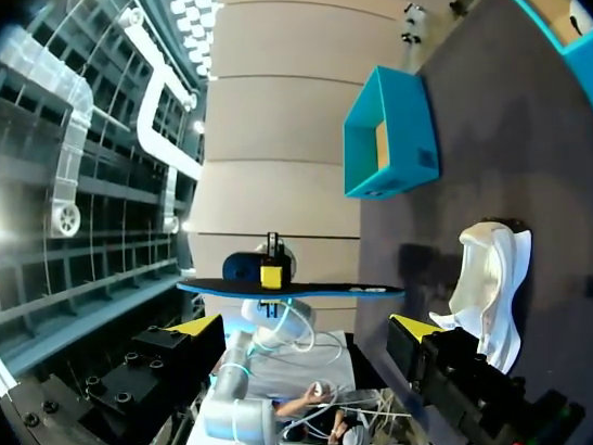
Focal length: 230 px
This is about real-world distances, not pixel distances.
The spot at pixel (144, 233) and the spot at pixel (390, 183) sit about 6.9m from each other.
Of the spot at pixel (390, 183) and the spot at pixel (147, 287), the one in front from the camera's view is the spot at pixel (390, 183).
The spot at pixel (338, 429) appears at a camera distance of 1.3m.
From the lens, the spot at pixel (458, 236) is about 0.4m away.
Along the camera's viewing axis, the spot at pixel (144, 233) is 5.6m out.
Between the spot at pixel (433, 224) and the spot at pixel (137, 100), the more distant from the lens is the spot at pixel (137, 100).
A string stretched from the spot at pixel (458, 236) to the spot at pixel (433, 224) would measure 0.1m.
